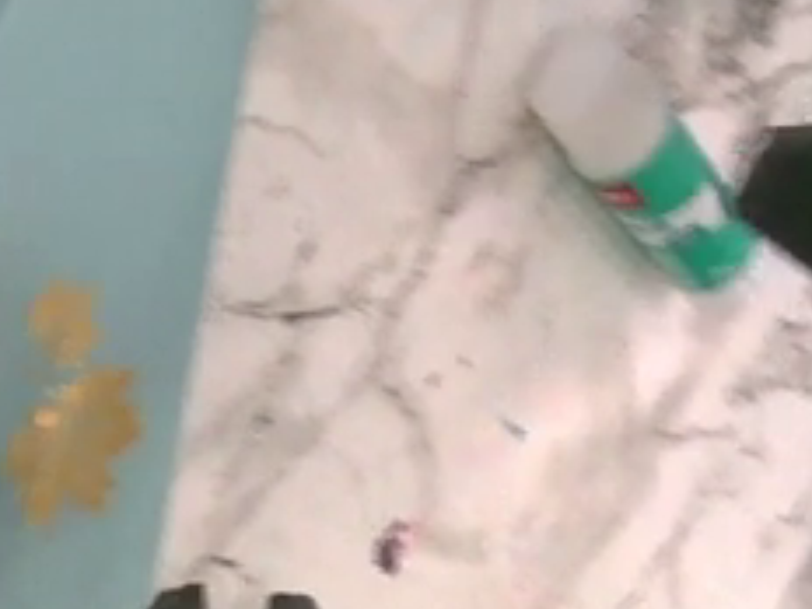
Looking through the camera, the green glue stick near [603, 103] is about two hundred thirty-one millimetres away.
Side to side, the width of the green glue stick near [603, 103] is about nineteen millimetres.
